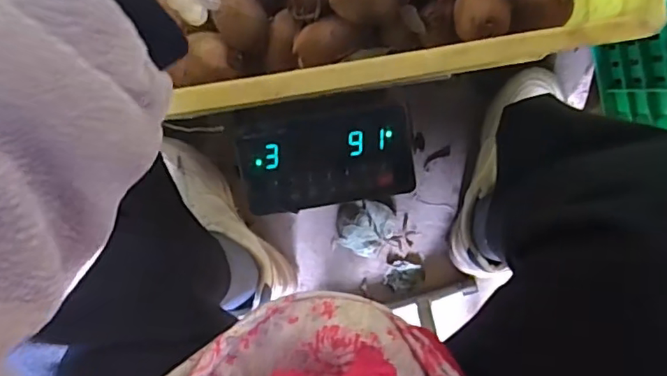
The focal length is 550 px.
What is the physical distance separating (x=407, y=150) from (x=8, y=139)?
465 mm

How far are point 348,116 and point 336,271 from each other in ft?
0.76

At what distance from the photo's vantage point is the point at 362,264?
0.74m

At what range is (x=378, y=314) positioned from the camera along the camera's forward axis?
370 millimetres

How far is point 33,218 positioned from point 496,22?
317 mm

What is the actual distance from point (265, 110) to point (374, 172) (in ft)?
0.45

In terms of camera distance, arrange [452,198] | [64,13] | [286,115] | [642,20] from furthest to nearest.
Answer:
[452,198], [286,115], [642,20], [64,13]

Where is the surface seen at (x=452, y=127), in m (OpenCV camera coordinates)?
(0.157, -0.079, 0.702)

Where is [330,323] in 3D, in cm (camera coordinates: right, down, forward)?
(0.0, 8.6, 35.7)

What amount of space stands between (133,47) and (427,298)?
23.18 inches

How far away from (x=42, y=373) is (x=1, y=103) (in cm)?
17.1

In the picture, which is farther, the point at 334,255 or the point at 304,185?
the point at 334,255

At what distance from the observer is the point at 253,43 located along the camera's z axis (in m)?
0.51

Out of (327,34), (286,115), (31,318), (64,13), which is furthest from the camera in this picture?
(286,115)

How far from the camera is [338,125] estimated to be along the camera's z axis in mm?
613

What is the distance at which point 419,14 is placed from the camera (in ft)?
1.44

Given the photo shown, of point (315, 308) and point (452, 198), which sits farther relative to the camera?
point (452, 198)

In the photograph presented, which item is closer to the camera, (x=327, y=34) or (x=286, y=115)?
(x=327, y=34)

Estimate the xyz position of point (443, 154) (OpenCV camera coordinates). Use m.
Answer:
(0.145, -0.045, 0.710)

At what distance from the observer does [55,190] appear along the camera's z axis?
22.7 cm

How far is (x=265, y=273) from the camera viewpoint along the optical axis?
2.163ft

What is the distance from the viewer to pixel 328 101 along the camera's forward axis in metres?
0.60

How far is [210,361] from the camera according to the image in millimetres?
348
